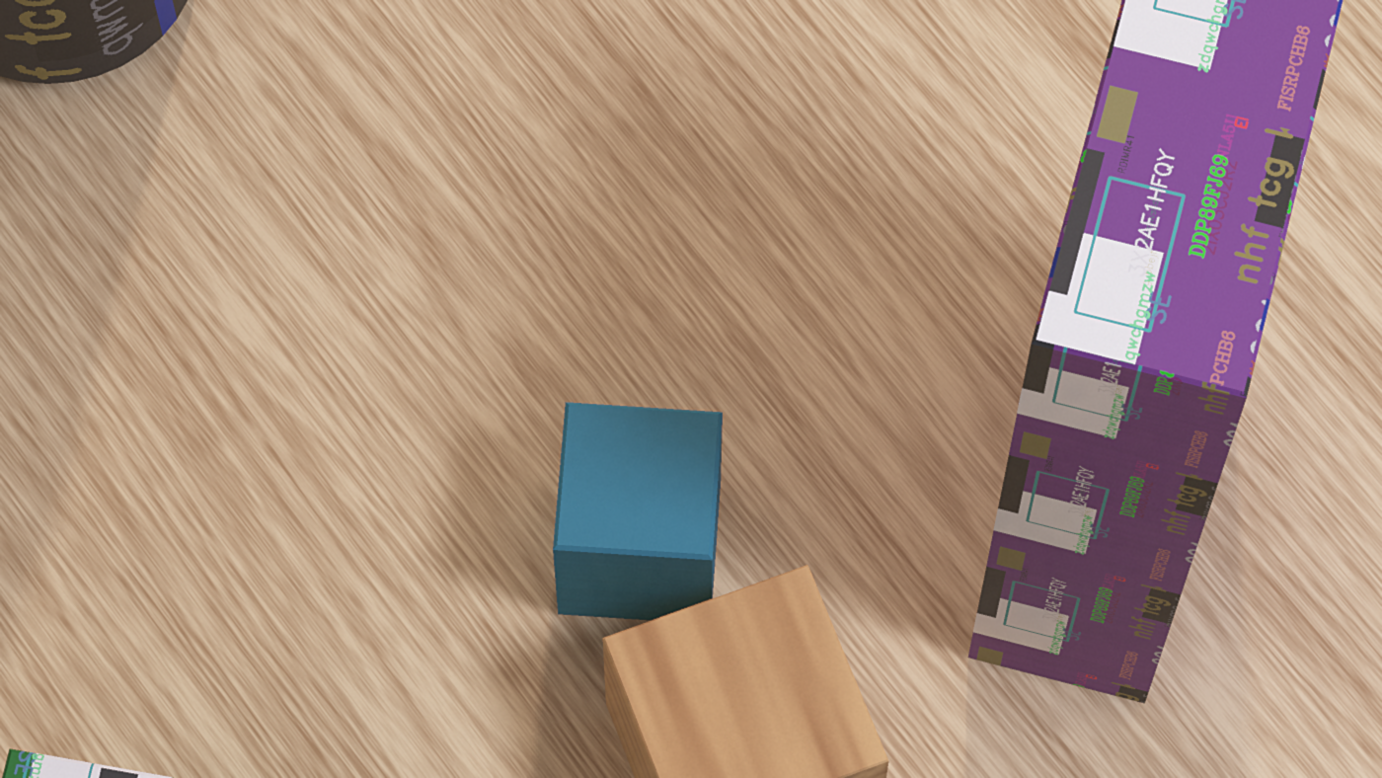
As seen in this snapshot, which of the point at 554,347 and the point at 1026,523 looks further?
the point at 554,347

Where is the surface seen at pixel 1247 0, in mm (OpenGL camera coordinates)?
(104, 72, -791)

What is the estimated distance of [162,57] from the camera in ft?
3.238

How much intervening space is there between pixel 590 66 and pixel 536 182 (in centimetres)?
3.2

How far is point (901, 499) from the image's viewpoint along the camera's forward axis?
94.6 centimetres

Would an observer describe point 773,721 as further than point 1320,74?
Yes

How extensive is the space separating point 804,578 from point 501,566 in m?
0.082

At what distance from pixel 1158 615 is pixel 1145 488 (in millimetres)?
68

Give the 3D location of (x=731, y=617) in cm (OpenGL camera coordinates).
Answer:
(0.9, -4.8, -88.7)

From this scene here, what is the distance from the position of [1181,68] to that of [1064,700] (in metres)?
0.192

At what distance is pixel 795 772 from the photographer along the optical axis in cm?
87.4

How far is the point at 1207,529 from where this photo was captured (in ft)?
3.096

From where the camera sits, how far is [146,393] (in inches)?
37.61

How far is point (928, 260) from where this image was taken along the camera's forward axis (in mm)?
968

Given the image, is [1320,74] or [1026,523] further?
[1026,523]

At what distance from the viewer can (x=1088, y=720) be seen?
36.50 inches

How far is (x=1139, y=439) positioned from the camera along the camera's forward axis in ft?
2.600
